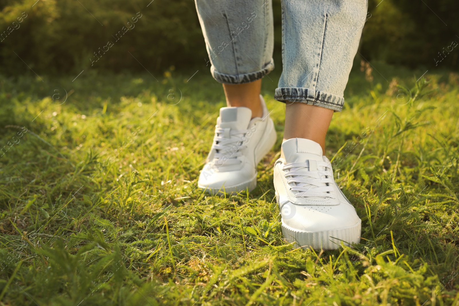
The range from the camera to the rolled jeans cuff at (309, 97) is 60 cm.
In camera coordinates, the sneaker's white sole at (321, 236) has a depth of 56 cm.
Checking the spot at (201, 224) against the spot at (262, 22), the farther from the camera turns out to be the spot at (262, 22).
